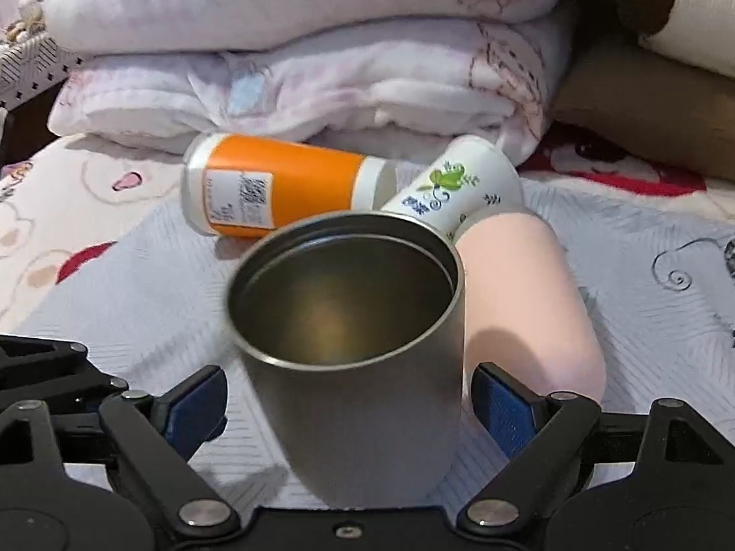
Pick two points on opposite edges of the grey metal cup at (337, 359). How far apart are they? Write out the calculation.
True span: about 5.9 cm
Edge pixels: (244, 359), (462, 359)
Span in pixels = 462 - 244 = 218 px
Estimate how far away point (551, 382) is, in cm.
17.3
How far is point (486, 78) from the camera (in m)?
0.349
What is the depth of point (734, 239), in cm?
27.7
